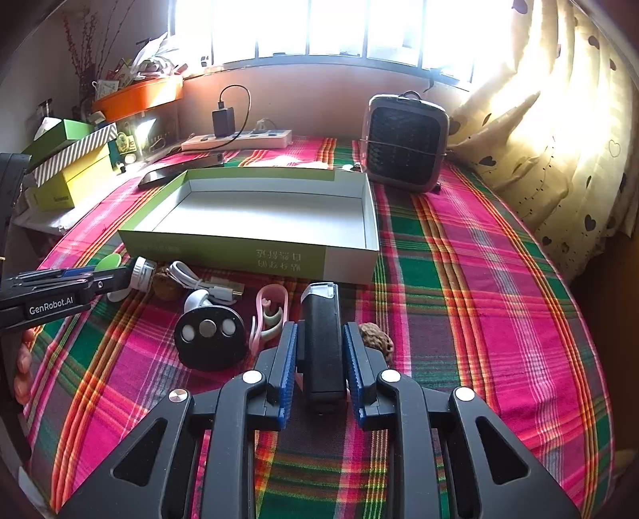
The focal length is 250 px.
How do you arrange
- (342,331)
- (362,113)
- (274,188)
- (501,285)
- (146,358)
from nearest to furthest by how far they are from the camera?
1. (342,331)
2. (146,358)
3. (501,285)
4. (274,188)
5. (362,113)

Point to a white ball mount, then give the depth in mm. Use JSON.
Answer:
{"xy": [210, 339], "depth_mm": 133}

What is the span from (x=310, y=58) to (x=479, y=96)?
40.3 centimetres

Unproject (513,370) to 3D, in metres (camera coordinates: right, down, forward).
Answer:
(0.149, 0.078, 0.131)

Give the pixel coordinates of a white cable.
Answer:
(200, 282)

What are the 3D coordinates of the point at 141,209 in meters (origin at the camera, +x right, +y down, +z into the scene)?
(-0.188, -0.063, 0.209)

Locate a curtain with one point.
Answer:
[559,160]

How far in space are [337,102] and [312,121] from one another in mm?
83

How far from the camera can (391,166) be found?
30.3 centimetres

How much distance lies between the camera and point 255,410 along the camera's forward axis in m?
0.064

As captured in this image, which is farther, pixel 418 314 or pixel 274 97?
pixel 274 97

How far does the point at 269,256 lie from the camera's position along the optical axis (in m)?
0.179

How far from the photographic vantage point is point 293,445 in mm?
106

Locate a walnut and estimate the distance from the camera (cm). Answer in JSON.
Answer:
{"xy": [166, 288], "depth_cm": 16.0}

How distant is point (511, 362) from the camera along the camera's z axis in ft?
0.448

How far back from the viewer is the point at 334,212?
264mm

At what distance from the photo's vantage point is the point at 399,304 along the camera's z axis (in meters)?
0.179

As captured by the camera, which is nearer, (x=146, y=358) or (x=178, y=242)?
(x=146, y=358)

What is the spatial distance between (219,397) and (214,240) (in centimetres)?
13.5

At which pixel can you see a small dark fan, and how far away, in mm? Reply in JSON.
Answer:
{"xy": [403, 148], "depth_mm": 281}

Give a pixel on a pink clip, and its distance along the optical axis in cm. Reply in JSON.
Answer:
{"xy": [272, 308], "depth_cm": 15.9}

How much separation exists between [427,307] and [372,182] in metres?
0.221

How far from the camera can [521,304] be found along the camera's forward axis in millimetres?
177
